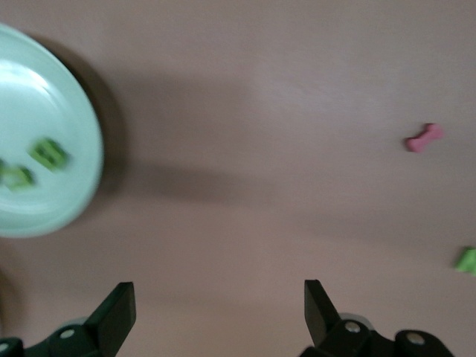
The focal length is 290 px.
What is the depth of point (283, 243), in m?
0.330
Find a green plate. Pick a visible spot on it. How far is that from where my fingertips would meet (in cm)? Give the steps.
Where the fingertips would meet: pixel (220, 284), depth ≈ 16.4 cm
Green plate: pixel (45, 105), depth ≈ 27.9 cm
Ahead = object depth − fingertip depth = 27.9 − 16.4 = 11.5 cm
Right of the fingertips ≈ -17.9 cm
Down from the fingertips ≈ -13.2 cm
Straight-line distance = √(ahead² + right² + down²) = √(11.5² + (-17.9)² + (-13.2)²) = 25.0 cm
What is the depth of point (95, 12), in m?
0.261
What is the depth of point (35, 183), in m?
0.300
